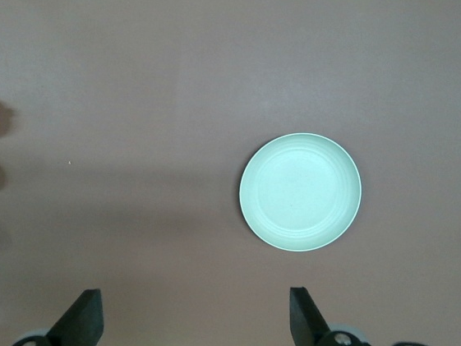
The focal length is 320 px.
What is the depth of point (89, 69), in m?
0.597
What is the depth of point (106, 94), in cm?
60.3
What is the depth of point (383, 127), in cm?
59.0
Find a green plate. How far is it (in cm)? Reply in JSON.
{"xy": [300, 191], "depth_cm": 61.2}
